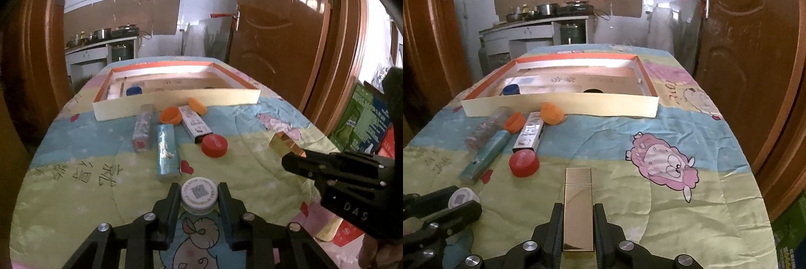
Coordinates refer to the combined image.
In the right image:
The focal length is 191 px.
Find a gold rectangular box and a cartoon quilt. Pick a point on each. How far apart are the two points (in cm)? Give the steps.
Gold rectangular box: at (578, 211), depth ~ 11.0 cm
Cartoon quilt: at (661, 195), depth ~ 15.6 cm
Gap in the image plane ~ 7.3 cm
Depth gap = 15.6 - 11.0 = 4.6 cm
Distance = sqrt(gap in the image plane**2 + depth gap**2) = sqrt(7.3**2 + 4.6**2) = 8.6 cm
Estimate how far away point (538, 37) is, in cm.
155.5
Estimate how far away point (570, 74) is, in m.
0.348
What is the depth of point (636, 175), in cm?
17.3
